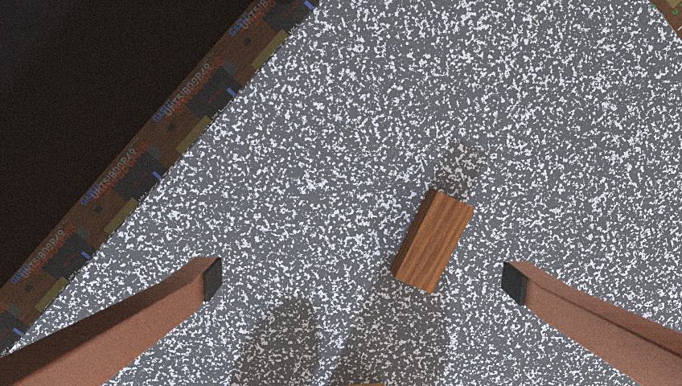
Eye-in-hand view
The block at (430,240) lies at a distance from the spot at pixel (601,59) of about 0.151 meters.
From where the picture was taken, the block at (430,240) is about 0.208 meters away.
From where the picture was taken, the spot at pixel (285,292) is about 0.223 meters away.
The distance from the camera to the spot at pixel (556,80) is 0.213 meters.
